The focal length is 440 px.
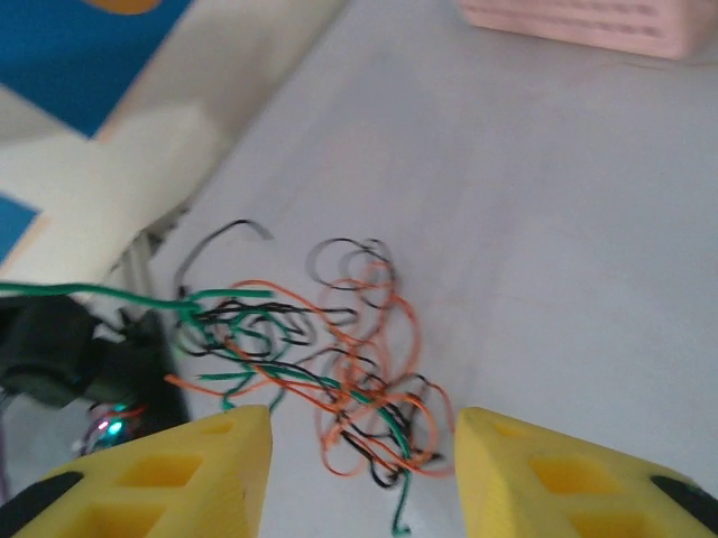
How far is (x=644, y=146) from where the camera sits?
24.1 cm

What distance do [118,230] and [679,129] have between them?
27.62 inches

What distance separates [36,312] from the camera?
1.212 ft

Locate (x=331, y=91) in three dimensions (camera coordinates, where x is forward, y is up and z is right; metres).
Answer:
(0.503, 0.203, -0.029)

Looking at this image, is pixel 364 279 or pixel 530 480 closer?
pixel 530 480

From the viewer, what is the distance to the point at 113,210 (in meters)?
0.661

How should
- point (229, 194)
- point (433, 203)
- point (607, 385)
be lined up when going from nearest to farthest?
point (607, 385), point (433, 203), point (229, 194)

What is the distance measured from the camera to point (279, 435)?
31.8 cm

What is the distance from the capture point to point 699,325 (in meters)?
0.190

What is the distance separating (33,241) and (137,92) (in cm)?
26.2

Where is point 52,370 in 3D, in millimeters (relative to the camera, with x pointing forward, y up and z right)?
(361, -84, -252)

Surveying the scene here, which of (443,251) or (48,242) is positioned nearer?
(443,251)

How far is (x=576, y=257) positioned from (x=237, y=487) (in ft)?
0.725

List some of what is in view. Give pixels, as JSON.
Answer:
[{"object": "cables", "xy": [348, 370]}, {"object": "green cable", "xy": [112, 294]}]

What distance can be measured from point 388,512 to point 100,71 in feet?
2.030

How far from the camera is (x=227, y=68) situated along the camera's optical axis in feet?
2.100

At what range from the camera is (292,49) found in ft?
2.199

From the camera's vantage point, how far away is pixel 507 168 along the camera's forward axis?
29.4cm
